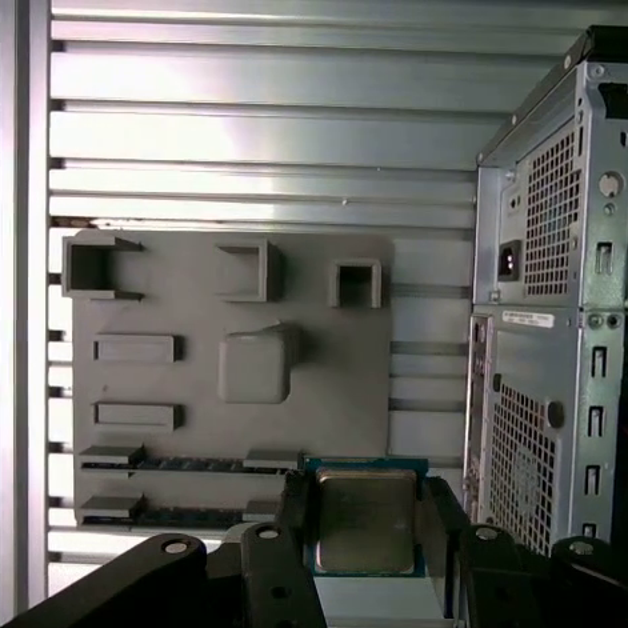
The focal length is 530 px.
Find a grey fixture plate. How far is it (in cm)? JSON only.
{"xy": [187, 400], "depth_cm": 36.2}
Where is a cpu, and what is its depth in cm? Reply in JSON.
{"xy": [366, 516], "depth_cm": 15.7}
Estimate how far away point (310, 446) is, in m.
0.364
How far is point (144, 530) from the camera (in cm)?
34.9
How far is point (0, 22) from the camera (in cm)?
35.7
